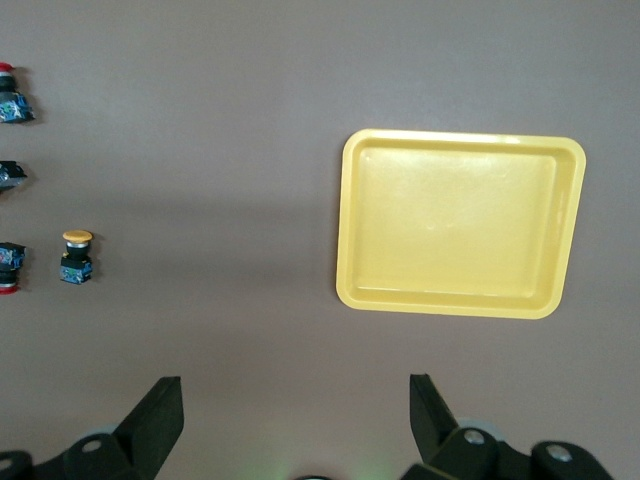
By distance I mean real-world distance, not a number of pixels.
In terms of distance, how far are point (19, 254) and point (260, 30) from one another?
20.07 inches

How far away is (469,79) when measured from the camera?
0.532 metres

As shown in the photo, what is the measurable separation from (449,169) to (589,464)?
0.510 meters

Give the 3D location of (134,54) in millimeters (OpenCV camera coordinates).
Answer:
(-269, -269, 550)

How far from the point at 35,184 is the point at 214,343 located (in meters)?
0.375

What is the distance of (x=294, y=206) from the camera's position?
58.4cm

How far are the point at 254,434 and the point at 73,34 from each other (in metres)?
0.688

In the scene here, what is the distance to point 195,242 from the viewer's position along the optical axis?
604mm

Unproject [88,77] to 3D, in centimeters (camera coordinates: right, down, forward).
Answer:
(-34.2, -24.0, 56.0)

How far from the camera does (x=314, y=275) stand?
0.605m

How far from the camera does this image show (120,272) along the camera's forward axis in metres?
0.622

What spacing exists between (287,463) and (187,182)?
0.514 meters

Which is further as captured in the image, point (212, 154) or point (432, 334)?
point (432, 334)

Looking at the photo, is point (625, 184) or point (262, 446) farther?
point (262, 446)

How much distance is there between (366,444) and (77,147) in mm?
672

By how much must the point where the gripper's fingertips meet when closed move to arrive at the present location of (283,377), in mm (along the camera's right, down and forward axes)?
(-54, 167, 482)

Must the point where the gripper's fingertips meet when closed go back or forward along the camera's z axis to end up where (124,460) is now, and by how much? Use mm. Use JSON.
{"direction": "back", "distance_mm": 67}

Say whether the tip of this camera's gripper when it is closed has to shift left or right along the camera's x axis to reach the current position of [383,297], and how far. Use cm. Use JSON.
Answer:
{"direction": "right", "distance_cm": 10.4}

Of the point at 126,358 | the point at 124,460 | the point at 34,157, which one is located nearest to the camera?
the point at 124,460

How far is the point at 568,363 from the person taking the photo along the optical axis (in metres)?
0.613

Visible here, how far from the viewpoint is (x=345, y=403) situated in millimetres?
650

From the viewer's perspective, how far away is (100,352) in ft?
2.150

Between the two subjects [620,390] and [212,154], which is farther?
[620,390]

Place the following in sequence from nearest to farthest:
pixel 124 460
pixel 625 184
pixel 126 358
pixel 124 460, pixel 625 184, pixel 126 358

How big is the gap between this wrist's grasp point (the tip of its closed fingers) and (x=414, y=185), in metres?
0.454

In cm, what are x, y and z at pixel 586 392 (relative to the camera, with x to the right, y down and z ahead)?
(42.8, 24.5, 62.1)

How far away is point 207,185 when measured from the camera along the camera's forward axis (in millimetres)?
584
